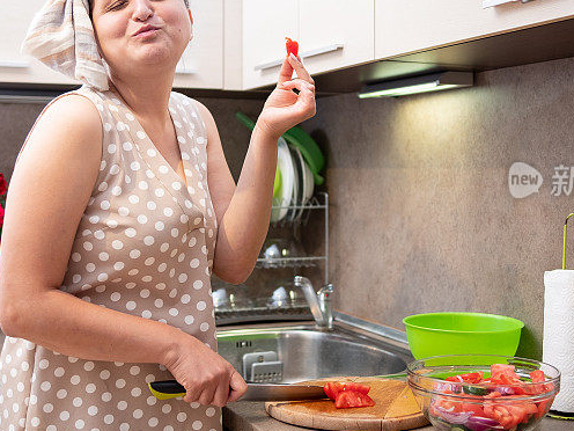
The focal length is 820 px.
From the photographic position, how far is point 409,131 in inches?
77.3

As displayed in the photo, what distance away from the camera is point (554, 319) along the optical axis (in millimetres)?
1378

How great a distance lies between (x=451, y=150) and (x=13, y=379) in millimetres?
1036

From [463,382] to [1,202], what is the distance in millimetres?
1435

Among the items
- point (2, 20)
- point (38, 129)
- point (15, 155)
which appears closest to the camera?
point (38, 129)

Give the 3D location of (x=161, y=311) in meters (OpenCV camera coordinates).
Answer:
(-0.19, 0.15, 1.26)

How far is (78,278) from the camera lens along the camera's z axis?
1194mm

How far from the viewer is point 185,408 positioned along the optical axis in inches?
51.0

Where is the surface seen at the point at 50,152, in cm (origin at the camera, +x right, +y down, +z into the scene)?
(-33, -9, 112)

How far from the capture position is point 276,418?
4.44ft

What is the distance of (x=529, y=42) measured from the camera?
1.30 meters

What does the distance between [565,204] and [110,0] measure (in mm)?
884

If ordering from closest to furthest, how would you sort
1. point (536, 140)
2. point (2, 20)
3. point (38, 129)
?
point (38, 129)
point (536, 140)
point (2, 20)

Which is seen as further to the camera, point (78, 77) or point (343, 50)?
point (343, 50)

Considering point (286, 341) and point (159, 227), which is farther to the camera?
point (286, 341)

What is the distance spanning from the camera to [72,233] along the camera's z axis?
1.15 metres

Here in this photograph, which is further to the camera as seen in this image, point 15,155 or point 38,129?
point 15,155

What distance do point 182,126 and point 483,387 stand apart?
64cm

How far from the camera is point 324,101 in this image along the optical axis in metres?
2.34

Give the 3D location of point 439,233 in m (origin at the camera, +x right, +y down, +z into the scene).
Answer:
(0.35, 0.04, 1.85)

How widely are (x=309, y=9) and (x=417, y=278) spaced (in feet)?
2.23

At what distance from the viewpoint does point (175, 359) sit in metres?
1.18

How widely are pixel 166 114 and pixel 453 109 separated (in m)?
0.73
